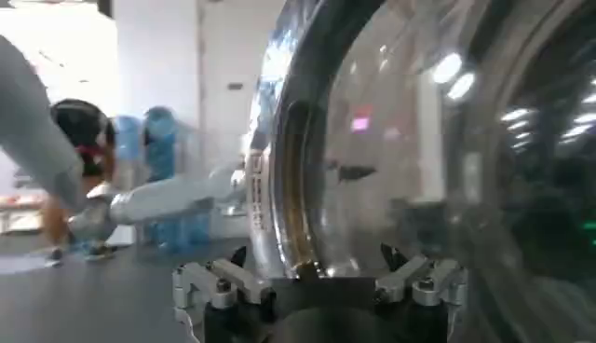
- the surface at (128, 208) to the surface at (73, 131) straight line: 1.32 m
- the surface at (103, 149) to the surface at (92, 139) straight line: 0.08 m
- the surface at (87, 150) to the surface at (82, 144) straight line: 0.04 m
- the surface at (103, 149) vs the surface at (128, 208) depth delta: 1.11 m
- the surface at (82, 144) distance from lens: 1.64 m
